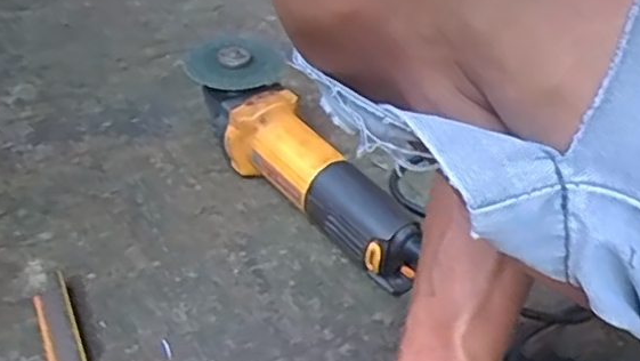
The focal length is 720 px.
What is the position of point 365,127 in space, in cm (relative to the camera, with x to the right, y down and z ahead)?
(1.4, -1.6, 22.4)

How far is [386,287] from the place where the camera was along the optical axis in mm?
552

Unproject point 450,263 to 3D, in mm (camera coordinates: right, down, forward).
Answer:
(65, 41, 364)

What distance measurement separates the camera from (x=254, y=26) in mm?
910

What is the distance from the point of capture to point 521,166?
18.9 centimetres

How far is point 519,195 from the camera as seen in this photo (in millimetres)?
191

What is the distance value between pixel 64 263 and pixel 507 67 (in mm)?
479

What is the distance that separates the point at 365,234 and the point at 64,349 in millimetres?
227

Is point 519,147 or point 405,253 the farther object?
point 405,253

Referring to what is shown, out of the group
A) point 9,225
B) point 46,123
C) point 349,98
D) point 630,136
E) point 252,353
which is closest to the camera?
point 630,136

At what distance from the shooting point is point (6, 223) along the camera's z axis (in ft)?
2.008

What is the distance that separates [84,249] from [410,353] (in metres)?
0.324

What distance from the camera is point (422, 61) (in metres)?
0.196

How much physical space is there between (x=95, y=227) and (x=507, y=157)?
0.478 meters

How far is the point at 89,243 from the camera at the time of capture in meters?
0.588

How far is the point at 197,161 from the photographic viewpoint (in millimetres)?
678

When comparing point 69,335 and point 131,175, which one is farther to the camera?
point 131,175

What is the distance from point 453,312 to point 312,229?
0.266 m

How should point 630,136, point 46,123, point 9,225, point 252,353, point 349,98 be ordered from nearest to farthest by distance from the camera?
point 630,136, point 349,98, point 252,353, point 9,225, point 46,123

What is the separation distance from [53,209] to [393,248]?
30.0 centimetres

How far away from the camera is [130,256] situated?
58.0cm

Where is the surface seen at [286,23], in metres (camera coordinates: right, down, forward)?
(-0.010, -0.048, 0.220)

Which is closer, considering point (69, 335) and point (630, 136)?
point (630, 136)
